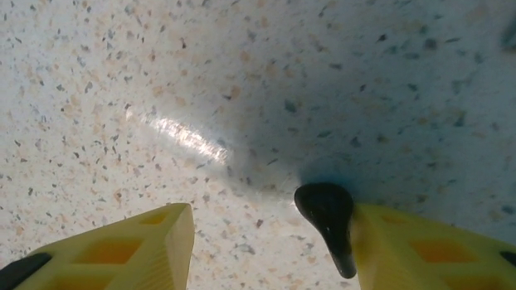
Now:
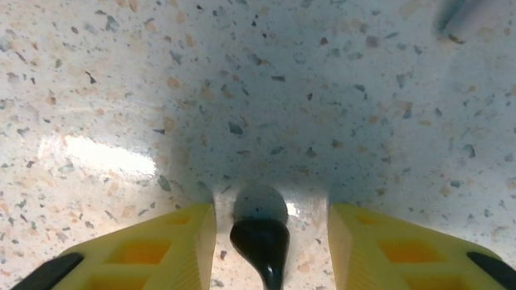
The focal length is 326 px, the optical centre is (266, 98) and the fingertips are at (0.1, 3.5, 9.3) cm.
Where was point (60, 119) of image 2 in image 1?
[155, 73]
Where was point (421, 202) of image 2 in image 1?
[466, 221]
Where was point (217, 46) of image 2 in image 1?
[287, 30]
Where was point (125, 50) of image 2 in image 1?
[213, 24]
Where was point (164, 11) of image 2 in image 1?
out of view
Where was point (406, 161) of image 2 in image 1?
[453, 171]
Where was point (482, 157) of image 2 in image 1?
out of view
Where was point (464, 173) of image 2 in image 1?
out of view
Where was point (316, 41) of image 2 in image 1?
[376, 36]
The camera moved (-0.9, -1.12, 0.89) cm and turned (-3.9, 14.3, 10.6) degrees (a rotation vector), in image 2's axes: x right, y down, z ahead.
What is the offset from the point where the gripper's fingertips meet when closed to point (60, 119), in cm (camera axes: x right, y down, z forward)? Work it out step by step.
In image 1: (155, 73)
Lens distortion: small
With the camera's turn undone = (155, 73) rotated by (3.9, -14.3, -10.6) degrees = (47, 78)
Disparity in y = 78 - 119 = -41 px
Pixels from centre = 78 - 98 = -20 px
Depth = (focal length * move down - pixels from centre * move ahead) / disparity = (326 * (-1.12) - (-20) * 0.89) / (-41) = (-365.12 - (-17.8)) / (-41) = -347.32 / (-41) = 8.5 cm
Right of the camera = (x - centre x) * depth / focal length = (60 - 266) * 8.5 / 326 = -5.4 cm
Down from the camera = (y - centre y) * depth / focal length = (119 - 98) * 8.5 / 326 = 0.5 cm
From the fingertips = (right, down, depth) - fingertips = (-5.4, 0.5, 8.5) - (0.1, 3.5, 9.3) = (-5.5, -3.0, -0.8) cm
Would the fingertips close on that exact spot? no
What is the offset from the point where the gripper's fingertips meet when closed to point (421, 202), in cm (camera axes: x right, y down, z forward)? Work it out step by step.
In image 1: (466, 221)
Lens distortion: small
With the camera's turn undone = (466, 221) rotated by (3.9, -14.3, -10.6) degrees = (379, 157)
Disparity in y = 157 - 202 = -45 px
Pixels from centre = 157 - 98 = 59 px
Depth = (focal length * move down - pixels from centre * move ahead) / disparity = (326 * (-1.12) - 59 * 0.89) / (-45) = (-365.12 - 52.51) / (-45) = -417.63 / (-45) = 9.3 cm
Right of the camera = (x - centre x) * depth / focal length = (421 - 266) * 9.3 / 326 = 4.4 cm
Down from the camera = (y - centre y) * depth / focal length = (202 - 98) * 9.3 / 326 = 3.0 cm
From the fingertips = (right, down, depth) - fingertips = (4.4, 3.0, 9.3) - (0.1, 3.5, 9.3) = (4.3, -0.5, 0.0) cm
Would the fingertips close on that exact spot? maybe
